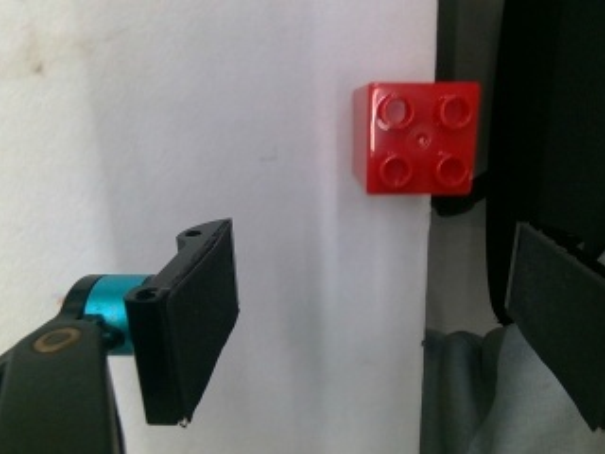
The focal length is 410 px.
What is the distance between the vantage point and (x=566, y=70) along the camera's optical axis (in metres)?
0.259

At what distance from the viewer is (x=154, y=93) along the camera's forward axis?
0.517 feet

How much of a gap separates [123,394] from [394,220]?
14.5cm

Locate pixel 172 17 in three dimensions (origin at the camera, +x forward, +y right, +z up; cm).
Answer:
(15.0, -4.6, 7.5)

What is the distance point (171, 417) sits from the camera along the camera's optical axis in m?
0.074

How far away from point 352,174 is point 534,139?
196mm

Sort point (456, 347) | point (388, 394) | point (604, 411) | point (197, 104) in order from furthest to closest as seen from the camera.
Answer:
point (456, 347), point (388, 394), point (197, 104), point (604, 411)

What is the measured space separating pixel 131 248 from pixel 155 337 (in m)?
0.113

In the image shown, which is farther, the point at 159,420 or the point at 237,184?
the point at 237,184

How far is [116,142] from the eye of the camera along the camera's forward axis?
0.163 metres

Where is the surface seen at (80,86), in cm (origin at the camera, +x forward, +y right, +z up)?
(15.9, -8.2, 5.3)

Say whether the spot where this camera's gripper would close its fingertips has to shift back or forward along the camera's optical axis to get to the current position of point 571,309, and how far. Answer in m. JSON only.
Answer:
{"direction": "back", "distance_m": 0.036}

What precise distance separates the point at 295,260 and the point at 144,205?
0.064 m

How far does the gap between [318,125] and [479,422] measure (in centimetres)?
23.2

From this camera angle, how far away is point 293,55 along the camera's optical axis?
0.151 metres

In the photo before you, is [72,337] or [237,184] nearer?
[72,337]

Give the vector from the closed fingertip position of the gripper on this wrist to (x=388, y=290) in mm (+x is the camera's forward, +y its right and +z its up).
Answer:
(59, 18, -19)

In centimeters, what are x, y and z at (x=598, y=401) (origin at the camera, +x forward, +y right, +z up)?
(6.8, 5.2, -3.1)

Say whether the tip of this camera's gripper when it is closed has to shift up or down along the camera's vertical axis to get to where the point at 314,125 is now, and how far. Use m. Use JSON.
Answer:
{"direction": "up", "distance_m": 0.046}

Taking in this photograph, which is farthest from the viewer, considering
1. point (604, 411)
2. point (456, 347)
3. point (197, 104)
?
point (456, 347)

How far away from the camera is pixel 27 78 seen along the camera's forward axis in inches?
6.27

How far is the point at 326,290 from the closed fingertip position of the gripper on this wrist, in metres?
0.064

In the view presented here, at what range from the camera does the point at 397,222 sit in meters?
0.164

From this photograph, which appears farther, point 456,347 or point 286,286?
point 456,347

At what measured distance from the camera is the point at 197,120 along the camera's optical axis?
0.522 ft

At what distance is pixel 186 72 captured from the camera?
15.5cm

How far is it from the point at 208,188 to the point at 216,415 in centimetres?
10.6
